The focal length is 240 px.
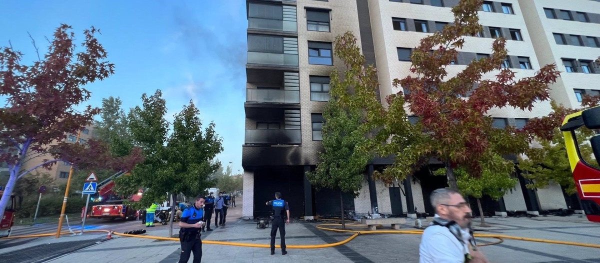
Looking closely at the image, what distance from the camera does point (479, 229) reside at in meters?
12.1

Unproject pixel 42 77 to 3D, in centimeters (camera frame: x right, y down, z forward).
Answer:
(-656, -138, 618)

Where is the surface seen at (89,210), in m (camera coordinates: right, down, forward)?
(-17.58, 6.61, 20.27)

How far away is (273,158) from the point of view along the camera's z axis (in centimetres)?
1562

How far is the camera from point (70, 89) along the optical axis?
21.8 ft

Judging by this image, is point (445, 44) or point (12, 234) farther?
point (12, 234)

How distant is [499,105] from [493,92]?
2.24ft

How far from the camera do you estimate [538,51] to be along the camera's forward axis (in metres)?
23.2

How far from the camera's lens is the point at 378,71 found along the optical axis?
20.0 metres

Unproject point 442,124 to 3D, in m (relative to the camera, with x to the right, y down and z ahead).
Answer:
(3.13, -0.15, 5.31)

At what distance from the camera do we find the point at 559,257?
251 inches

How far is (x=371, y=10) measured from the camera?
21516 millimetres

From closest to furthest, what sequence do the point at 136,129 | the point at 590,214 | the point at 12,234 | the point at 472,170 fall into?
the point at 590,214
the point at 472,170
the point at 136,129
the point at 12,234

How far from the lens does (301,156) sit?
16.0m

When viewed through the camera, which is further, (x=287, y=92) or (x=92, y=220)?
(x=92, y=220)

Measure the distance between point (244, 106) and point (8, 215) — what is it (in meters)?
13.1

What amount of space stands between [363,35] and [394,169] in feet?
58.6

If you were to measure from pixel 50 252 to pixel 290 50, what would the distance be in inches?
644

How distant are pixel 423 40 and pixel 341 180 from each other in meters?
6.53

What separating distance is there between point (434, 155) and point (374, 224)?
19.4 ft

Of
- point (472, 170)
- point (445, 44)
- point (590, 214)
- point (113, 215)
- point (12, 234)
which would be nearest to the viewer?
point (590, 214)

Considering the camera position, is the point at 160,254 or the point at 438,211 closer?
the point at 438,211

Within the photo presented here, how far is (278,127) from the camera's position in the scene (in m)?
18.8
